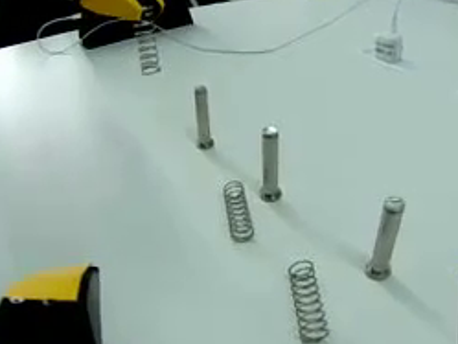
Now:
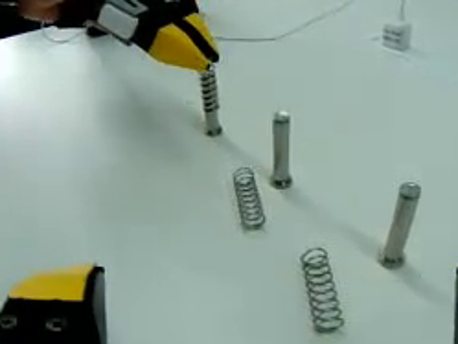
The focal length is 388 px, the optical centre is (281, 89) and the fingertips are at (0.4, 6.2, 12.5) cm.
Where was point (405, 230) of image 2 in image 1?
[390, 243]
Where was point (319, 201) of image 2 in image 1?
[307, 214]
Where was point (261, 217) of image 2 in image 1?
[250, 230]
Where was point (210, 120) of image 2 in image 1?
[202, 133]
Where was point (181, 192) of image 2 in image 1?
[172, 204]
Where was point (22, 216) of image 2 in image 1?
[18, 224]
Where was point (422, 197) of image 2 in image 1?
[405, 211]
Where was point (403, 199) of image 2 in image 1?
[388, 213]
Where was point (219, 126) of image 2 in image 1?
[211, 139]
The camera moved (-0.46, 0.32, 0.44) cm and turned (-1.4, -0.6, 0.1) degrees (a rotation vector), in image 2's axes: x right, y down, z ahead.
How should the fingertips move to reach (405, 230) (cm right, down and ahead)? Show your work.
Same point in image 1: (390, 243)
Lens distortion: too large to triangulate
Estimated depth ≈ 19.7 cm
Right of the camera ≈ 6.9 cm
Down from the camera ≈ 7.8 cm
From the fingertips = (right, down, depth) − fingertips = (6.9, 7.8, 19.7) − (0.4, 6.2, 12.5) = (6.5, 1.6, 7.2) cm
Between the fingers? no
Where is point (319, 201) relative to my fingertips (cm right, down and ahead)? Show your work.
Same point in image 1: (307, 214)
Lens distortion: small
Without the rotation = (307, 214) rotated by (1.4, 0.6, -0.1) degrees = (311, 204)
Disparity in x = 311 − 319 = -8 px, too small to triangulate
Estimated depth ≈ 26.7 cm
Right of the camera ≈ 2.7 cm
Down from the camera ≈ 8.0 cm
From the fingertips = (right, down, depth) − fingertips = (2.7, 8.0, 26.7) − (0.4, 6.2, 12.5) = (2.3, 1.8, 14.2) cm
Between the fingers? no
